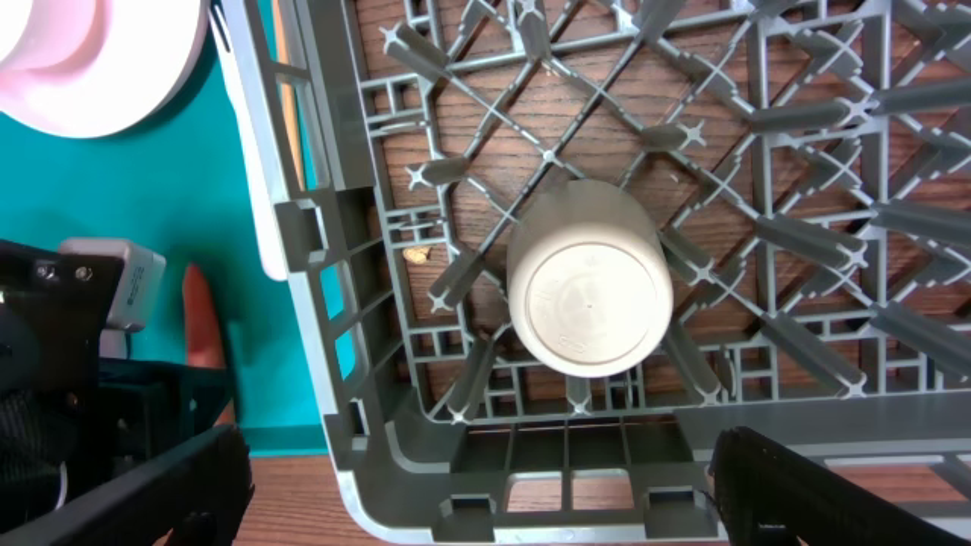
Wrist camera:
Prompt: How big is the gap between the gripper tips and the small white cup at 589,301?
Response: 87 mm

